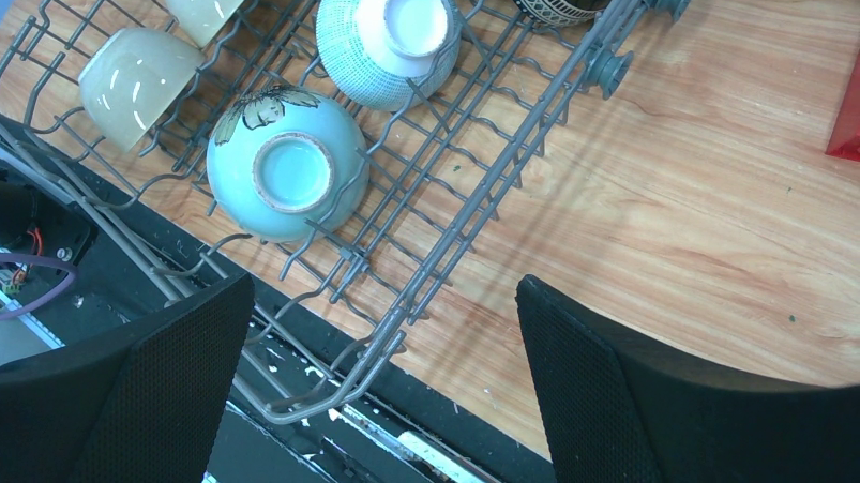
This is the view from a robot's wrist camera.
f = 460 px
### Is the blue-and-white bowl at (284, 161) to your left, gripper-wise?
Yes.

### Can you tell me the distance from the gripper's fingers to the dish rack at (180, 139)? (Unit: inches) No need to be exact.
15 inches.

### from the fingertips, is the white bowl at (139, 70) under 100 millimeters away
No.

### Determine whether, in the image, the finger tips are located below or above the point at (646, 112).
Below.

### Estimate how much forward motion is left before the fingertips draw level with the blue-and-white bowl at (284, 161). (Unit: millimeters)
140 millimeters.

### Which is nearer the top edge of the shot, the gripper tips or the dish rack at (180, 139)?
The dish rack at (180, 139).

